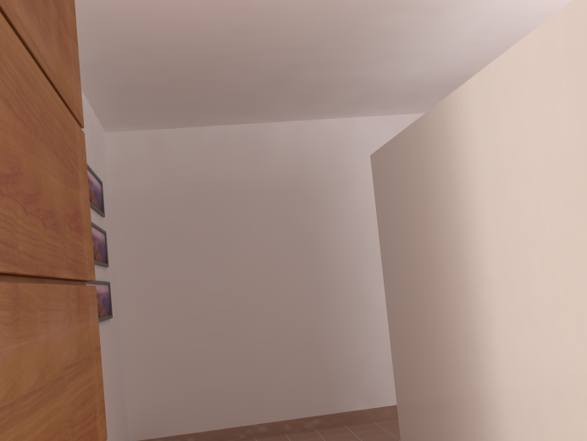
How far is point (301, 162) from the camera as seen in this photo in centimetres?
620

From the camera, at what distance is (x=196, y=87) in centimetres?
492

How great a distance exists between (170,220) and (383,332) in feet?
6.38

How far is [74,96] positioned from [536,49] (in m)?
1.75

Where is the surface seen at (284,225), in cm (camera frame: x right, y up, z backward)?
(-7, -4, -613)

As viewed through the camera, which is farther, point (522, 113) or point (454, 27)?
point (454, 27)

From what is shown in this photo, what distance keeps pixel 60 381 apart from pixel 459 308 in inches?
110

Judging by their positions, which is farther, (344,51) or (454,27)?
(344,51)

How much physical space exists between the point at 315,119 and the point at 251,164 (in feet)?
2.13

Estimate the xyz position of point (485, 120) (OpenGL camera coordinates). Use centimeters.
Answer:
(82, 42, -316)

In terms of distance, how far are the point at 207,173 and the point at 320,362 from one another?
178 cm

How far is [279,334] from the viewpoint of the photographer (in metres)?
6.05

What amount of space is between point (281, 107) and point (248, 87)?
68 cm

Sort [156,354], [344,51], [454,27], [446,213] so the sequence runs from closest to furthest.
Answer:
[446,213]
[454,27]
[344,51]
[156,354]

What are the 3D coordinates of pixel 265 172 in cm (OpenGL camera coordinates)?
(-23, 39, -615)

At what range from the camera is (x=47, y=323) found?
1.09m

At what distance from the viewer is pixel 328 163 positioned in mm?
6229

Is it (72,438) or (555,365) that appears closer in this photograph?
(72,438)

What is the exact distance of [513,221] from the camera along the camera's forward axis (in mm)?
2971

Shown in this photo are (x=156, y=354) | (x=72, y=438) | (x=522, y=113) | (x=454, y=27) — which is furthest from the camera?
(x=156, y=354)

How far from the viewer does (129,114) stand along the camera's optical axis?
550cm

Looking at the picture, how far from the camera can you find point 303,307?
6.09m

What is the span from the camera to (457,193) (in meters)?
3.57
